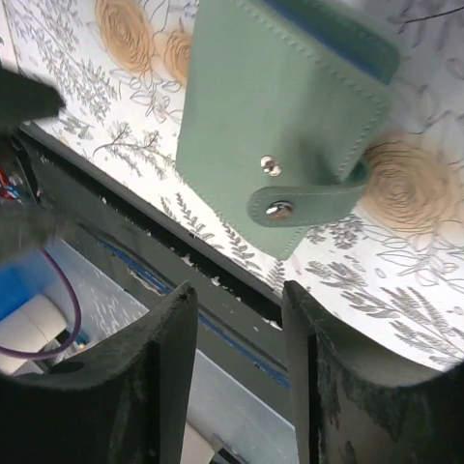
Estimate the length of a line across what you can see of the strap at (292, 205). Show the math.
Actual span ≈ 4.3 cm
Edges: (251, 217), (366, 185)
Apparent span = √((366 − 251)² + (217 − 185)²) = 119 px
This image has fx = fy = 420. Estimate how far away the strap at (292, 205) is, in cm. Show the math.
Depth = focal length × actual span / apparent span = 420 × 4.3 / 119 = 15.2 cm
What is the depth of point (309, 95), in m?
0.13
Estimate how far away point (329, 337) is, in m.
0.09
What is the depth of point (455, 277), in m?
0.16
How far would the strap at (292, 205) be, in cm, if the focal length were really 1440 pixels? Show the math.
Depth = focal length × actual span / apparent span = 1440 × 4.3 / 119 = 52.0 cm
